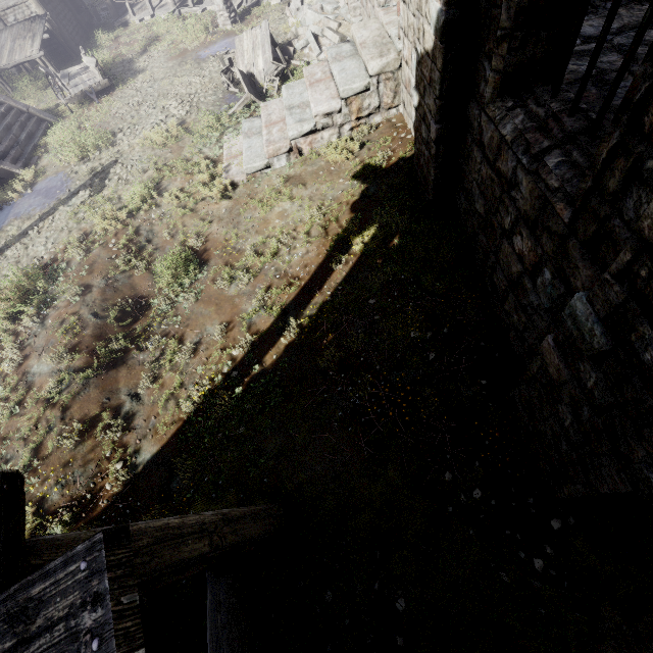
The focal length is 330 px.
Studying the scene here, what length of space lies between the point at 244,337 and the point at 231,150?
21.3 feet

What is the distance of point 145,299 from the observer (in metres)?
8.39

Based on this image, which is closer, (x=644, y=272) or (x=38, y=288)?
(x=644, y=272)

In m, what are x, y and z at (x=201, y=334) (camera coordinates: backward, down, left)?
(-7.25, 0.17, 2.78)

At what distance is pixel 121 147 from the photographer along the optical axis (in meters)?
11.6

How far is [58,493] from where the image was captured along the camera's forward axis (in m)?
5.76

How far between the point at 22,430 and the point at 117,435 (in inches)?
75.1

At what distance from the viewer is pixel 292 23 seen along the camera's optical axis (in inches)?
533

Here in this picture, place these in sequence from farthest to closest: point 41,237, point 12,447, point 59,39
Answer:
point 59,39
point 41,237
point 12,447

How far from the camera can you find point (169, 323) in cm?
775

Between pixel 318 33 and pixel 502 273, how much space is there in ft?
39.2

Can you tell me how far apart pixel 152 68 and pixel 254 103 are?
7.76 m

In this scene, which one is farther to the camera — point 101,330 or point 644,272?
point 101,330

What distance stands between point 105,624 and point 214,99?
14.6 metres

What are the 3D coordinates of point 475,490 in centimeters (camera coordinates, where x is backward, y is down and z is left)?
(-418, 210, -192)

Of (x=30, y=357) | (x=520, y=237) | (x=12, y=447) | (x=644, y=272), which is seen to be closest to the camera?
(x=644, y=272)

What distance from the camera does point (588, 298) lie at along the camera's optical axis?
94.8 inches

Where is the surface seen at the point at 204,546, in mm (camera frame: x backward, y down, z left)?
(-2664, 1794, 995)

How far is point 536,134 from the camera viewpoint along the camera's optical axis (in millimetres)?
3330

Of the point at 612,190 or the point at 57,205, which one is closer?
the point at 612,190

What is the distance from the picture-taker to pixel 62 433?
6.30 m

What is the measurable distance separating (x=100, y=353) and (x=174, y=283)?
2.38 meters

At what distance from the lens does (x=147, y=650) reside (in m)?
4.37
